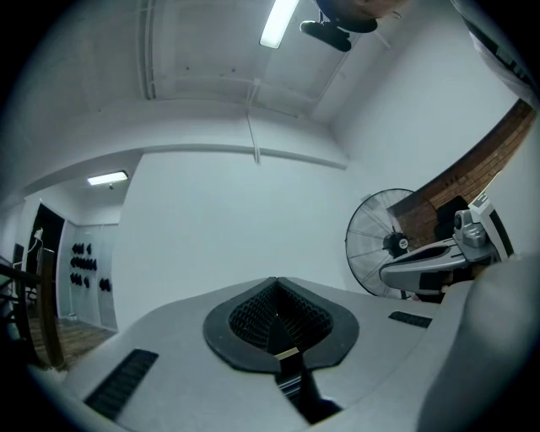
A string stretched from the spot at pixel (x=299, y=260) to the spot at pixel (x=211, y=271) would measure 55.9 centimeters.
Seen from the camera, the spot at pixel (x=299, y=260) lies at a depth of 82.5 centimeters.
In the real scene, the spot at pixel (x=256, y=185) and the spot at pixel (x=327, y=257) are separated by 78.1 centimeters, point to point.
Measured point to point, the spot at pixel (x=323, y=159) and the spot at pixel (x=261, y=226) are 112.7 centimeters apart.
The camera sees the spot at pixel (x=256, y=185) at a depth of 96.6 centimeters.
